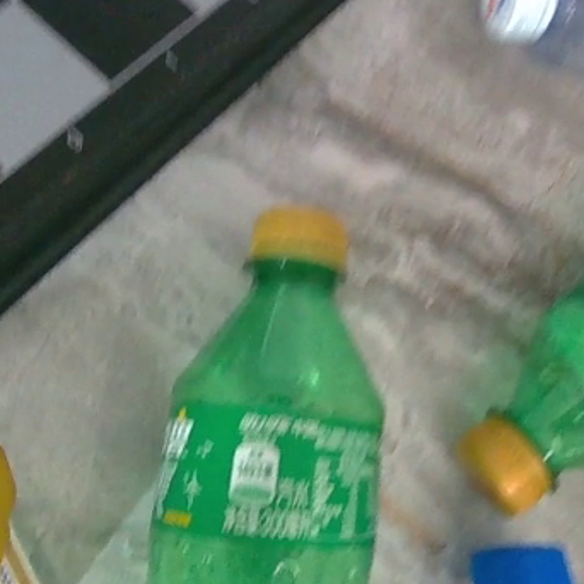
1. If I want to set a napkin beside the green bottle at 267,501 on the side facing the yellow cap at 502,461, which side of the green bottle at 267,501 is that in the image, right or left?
right
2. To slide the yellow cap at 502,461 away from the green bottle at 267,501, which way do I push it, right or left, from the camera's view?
right
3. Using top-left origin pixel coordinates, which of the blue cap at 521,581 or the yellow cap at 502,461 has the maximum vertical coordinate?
the blue cap
